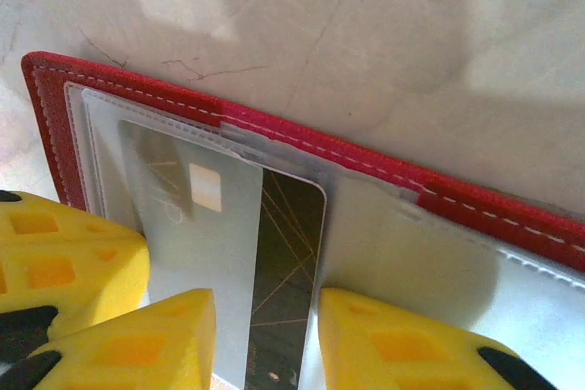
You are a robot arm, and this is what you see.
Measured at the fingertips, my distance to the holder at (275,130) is 4 centimetres.
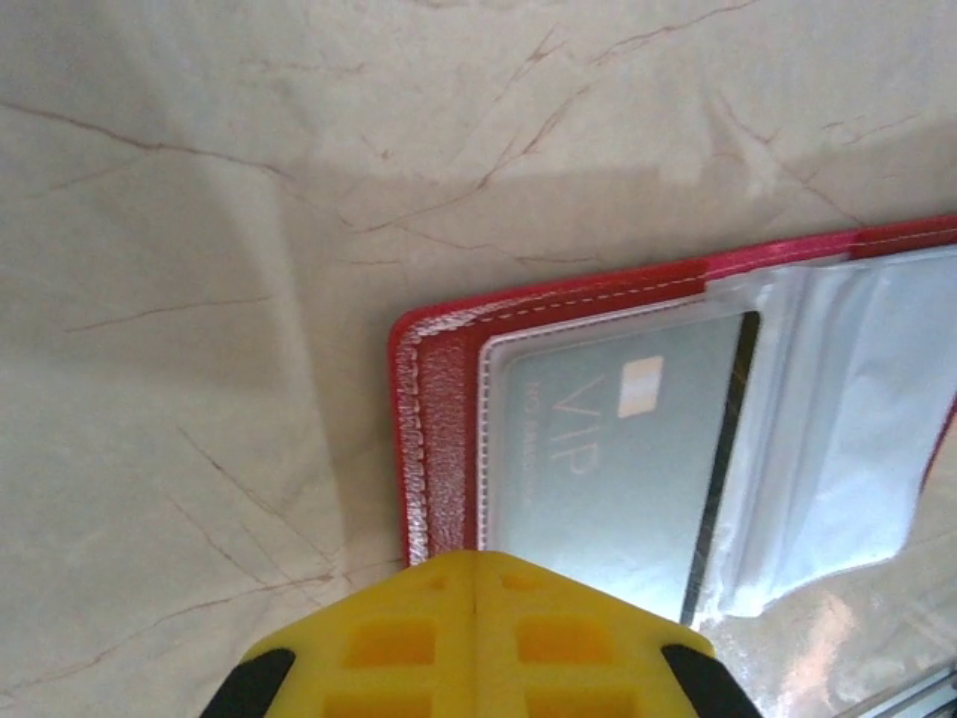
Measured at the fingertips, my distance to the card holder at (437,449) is 2 centimetres.
